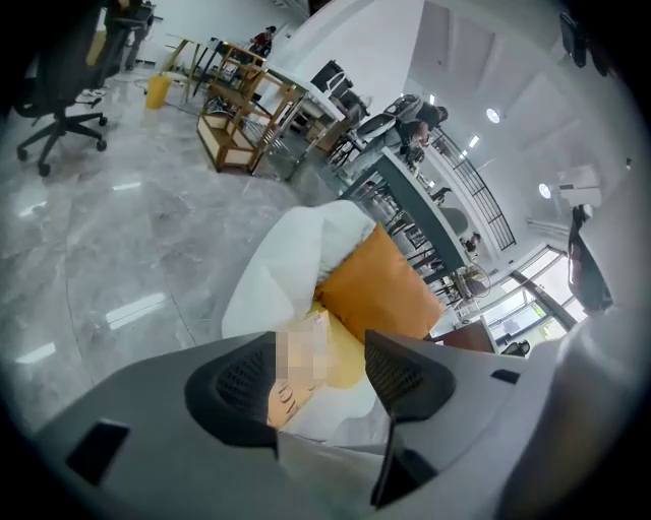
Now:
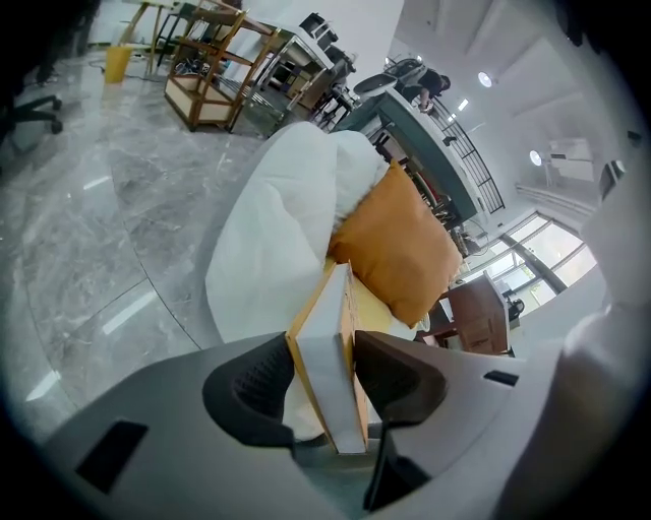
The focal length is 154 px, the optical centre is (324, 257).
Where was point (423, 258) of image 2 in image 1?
[397, 309]
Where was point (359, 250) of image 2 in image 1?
[339, 300]
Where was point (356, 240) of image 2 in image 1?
[337, 291]
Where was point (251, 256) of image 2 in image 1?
[246, 311]
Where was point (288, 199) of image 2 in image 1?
[274, 273]
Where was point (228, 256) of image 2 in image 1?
[234, 310]
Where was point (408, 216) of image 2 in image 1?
[384, 273]
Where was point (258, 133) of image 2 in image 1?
[276, 175]
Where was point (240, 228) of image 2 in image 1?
[242, 295]
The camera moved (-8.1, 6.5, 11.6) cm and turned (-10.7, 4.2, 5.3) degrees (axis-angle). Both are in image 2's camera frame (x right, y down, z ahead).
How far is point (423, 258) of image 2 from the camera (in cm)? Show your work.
Same point in image 1: (397, 309)
Lens distortion: too large to triangulate
Depth ≈ 45.9 cm
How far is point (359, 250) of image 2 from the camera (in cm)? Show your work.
Same point in image 1: (339, 300)
Lens distortion: small
With the camera's turn undone = (339, 300) rotated by (10.7, -4.2, -5.3) degrees = (330, 269)
Disparity in x = 330 − 359 = -29 px
Pixels from centre = 330 − 324 = 6 px
Depth = (focal length × move right − pixels from centre × move ahead) ÷ disparity = (154 × (-8.1) − 6 × 11.6) ÷ (-29) = (-1247.4 − 69.6) ÷ (-29) = -1317 ÷ (-29) = 45.4 cm
